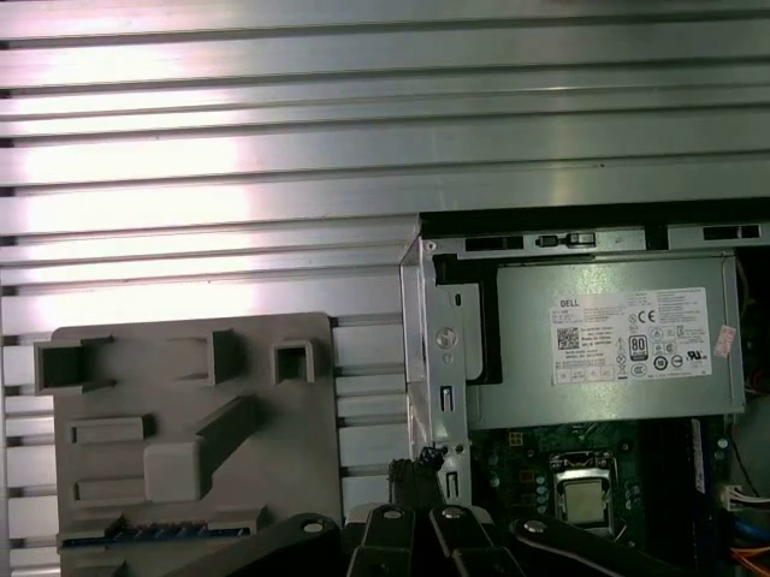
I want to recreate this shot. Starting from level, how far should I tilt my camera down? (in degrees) 87
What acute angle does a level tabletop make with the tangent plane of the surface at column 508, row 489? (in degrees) 7
